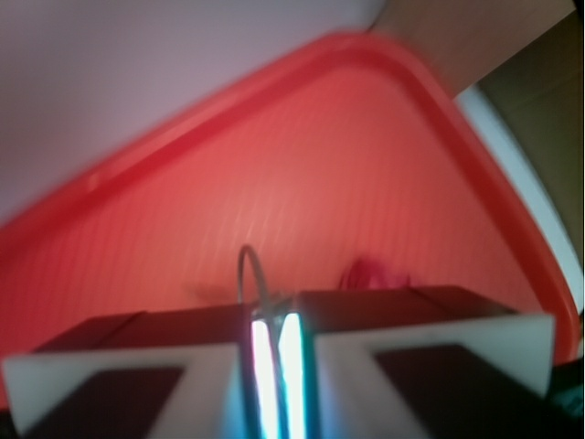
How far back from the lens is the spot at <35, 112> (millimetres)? 172
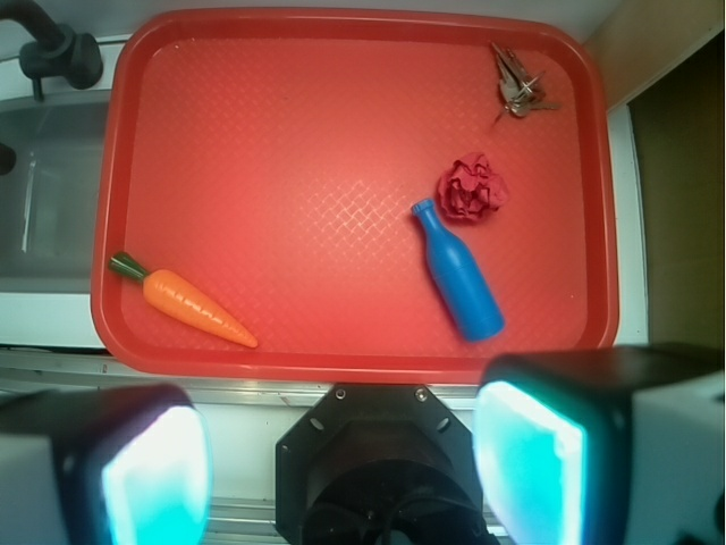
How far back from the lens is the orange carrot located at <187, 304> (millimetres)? 284
